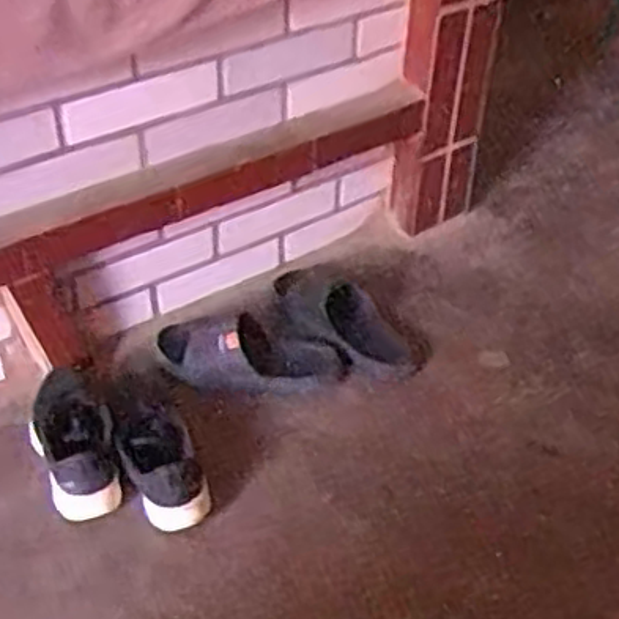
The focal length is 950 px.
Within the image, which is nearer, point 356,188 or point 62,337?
point 62,337

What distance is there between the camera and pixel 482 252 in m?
1.850

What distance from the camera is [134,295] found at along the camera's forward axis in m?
1.427

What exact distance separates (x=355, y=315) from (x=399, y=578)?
43.7cm

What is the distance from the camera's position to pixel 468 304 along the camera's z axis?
1.527m

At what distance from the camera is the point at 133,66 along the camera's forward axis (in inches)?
47.93

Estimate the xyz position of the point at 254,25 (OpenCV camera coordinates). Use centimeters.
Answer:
(-7.4, -37.9, 129.2)

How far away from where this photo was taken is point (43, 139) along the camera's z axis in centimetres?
120.5

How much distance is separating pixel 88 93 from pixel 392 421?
615 mm

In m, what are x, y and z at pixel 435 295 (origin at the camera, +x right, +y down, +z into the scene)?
(0.199, -0.022, 1.528)

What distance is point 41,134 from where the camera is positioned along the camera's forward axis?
1.201 metres

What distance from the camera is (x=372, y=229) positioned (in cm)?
166.9

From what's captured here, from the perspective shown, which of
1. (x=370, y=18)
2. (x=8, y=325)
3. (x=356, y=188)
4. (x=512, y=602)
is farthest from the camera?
(x=356, y=188)

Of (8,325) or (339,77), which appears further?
(339,77)

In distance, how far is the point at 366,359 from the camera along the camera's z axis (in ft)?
4.779

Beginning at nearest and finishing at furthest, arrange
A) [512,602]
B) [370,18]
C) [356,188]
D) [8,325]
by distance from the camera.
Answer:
[512,602] → [8,325] → [370,18] → [356,188]

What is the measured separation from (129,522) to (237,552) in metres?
0.141

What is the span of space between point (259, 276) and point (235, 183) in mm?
221

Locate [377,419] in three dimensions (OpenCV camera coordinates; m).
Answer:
(0.098, 0.161, 1.389)

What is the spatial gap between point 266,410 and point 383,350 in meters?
0.208

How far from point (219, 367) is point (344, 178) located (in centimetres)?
38.9

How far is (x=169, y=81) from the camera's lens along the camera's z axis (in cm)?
126.8

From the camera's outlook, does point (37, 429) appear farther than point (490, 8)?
No
